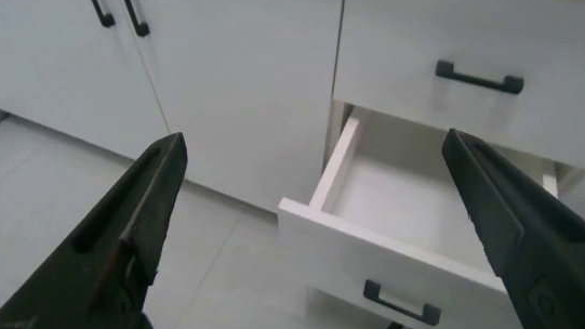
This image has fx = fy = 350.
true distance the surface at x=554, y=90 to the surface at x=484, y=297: 0.26 m.
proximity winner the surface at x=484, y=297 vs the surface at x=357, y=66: The surface at x=484, y=297.
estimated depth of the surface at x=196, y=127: 0.77 m.
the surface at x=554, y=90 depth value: 0.43 m.
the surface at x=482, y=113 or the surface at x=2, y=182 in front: The surface at x=482, y=113.
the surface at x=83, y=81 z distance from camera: 0.81 m.
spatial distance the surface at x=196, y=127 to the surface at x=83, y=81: 0.29 m.
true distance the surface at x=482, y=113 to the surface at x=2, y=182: 1.28 m.
